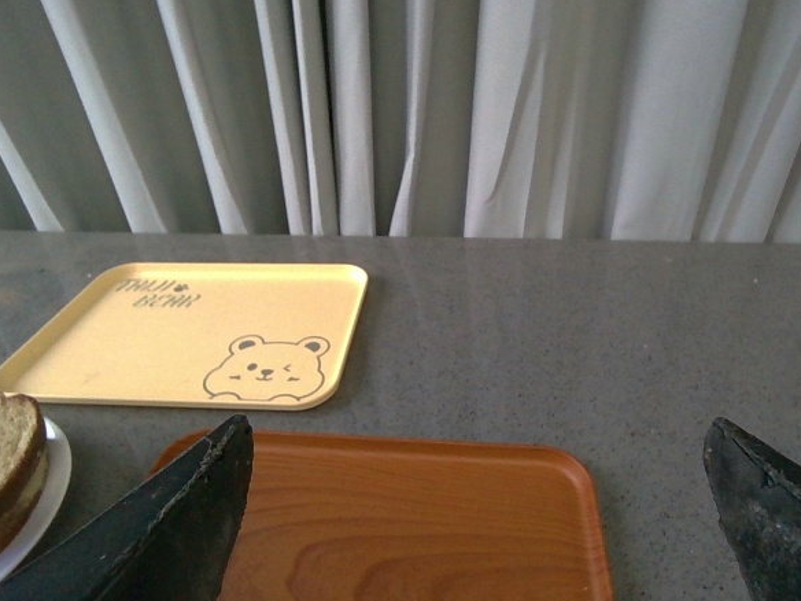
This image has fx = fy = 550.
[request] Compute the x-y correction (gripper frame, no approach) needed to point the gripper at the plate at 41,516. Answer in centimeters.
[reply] left 24.8 centimeters / down 20.6 centimeters
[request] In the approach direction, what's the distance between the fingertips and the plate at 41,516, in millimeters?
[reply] 146 millimeters
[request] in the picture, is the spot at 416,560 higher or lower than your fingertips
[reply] lower
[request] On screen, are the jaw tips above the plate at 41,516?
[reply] yes
